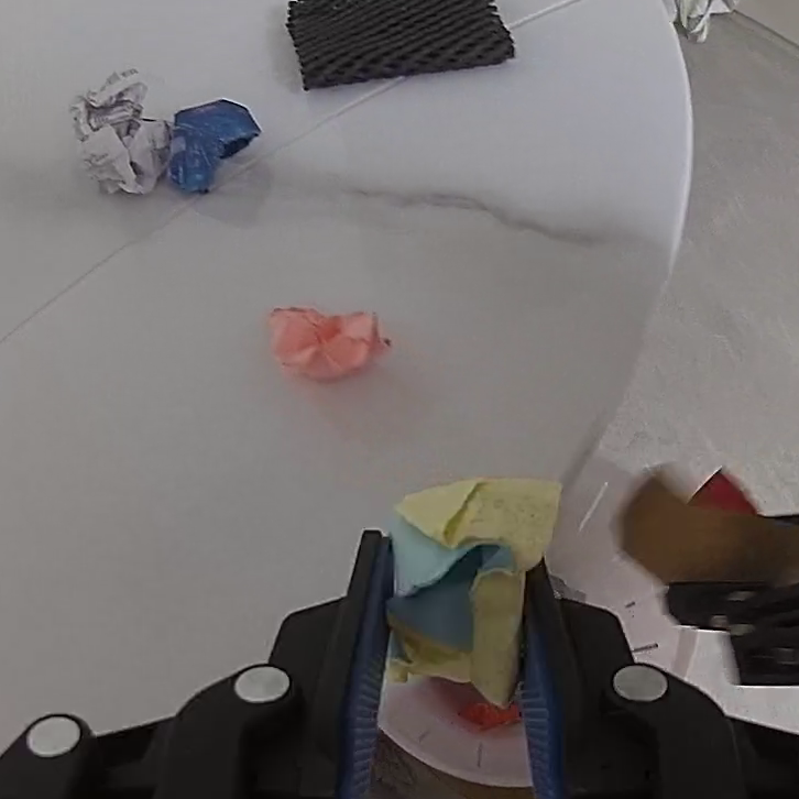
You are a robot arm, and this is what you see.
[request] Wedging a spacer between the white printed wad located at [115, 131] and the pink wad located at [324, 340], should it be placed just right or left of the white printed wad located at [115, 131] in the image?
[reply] Right.
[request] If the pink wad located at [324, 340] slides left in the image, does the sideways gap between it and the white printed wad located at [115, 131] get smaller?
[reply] Yes.
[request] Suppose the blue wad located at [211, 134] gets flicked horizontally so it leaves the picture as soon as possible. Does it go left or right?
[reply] Left.
